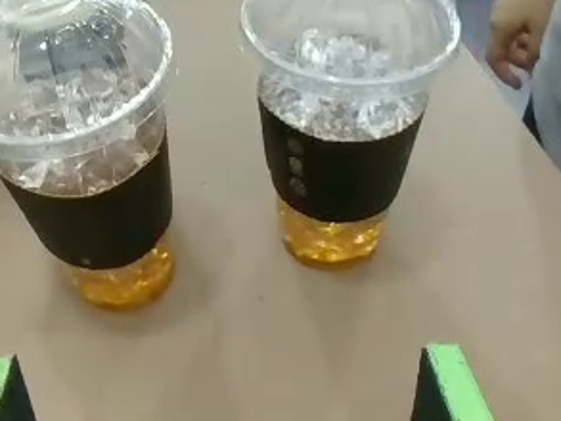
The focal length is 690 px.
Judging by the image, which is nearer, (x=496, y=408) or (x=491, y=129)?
(x=496, y=408)

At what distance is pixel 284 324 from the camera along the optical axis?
35.1cm

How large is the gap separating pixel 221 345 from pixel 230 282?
3.8 cm

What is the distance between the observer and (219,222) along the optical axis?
39.3cm

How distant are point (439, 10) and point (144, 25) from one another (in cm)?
11.3

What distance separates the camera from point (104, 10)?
0.780 feet

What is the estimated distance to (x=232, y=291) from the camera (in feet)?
1.20

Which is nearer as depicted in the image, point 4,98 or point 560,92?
point 4,98

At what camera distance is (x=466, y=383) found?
0.367 ft

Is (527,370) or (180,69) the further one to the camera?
(180,69)

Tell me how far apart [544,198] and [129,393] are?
265mm

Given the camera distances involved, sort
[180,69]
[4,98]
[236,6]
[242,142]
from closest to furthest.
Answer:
[4,98], [242,142], [180,69], [236,6]

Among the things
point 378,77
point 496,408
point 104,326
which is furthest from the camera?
point 104,326

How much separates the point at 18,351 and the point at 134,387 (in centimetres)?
6.6

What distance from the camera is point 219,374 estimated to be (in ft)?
1.10

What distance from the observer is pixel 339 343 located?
0.34 m

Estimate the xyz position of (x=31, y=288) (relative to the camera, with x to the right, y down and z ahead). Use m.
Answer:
(-0.136, 0.044, 0.364)

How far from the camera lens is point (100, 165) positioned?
0.26 m

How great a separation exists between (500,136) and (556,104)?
0.325 ft

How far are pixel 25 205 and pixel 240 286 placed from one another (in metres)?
0.13

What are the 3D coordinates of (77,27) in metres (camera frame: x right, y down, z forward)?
(-0.072, -0.064, 0.232)

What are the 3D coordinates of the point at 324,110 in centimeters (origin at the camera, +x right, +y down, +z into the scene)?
(1.8, -4.0, 27.6)

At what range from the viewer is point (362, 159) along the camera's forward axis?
29.5 cm
